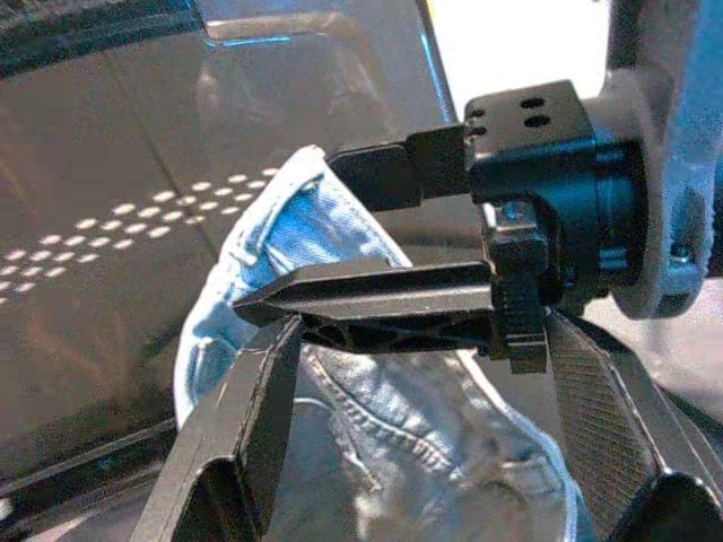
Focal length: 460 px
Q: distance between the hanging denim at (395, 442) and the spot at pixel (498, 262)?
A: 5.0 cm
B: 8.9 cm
B
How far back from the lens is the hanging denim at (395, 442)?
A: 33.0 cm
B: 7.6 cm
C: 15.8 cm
C
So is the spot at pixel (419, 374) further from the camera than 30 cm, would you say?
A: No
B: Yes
A
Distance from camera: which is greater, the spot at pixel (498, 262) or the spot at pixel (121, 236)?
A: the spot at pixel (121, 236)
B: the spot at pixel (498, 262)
A
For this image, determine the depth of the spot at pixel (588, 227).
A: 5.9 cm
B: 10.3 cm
B
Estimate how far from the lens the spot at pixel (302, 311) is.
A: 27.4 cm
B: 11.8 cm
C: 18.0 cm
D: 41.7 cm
B
